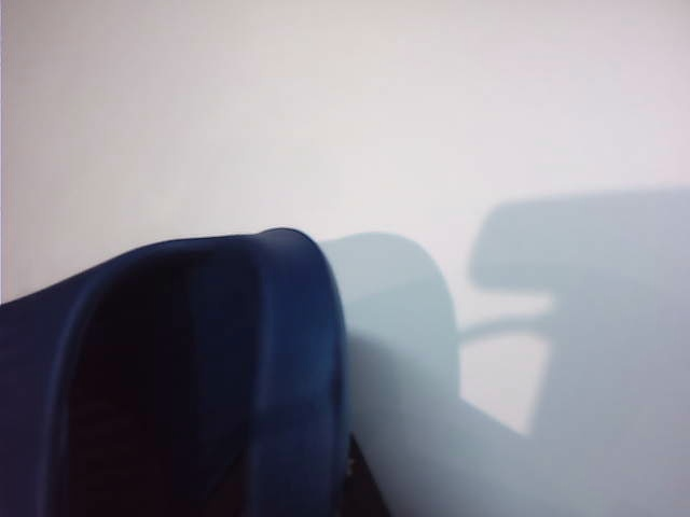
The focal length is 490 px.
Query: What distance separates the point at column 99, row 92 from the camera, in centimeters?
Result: 32.5 cm
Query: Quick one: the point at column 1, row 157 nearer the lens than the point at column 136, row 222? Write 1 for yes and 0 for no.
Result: 0
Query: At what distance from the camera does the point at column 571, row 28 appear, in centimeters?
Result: 13.9 cm
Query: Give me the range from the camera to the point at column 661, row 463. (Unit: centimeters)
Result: 10.5 cm
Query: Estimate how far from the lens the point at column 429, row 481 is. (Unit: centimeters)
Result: 13.4 cm
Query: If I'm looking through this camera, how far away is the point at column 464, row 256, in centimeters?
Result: 14.3 cm
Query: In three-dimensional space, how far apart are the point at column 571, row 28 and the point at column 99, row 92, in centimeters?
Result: 29.7 cm
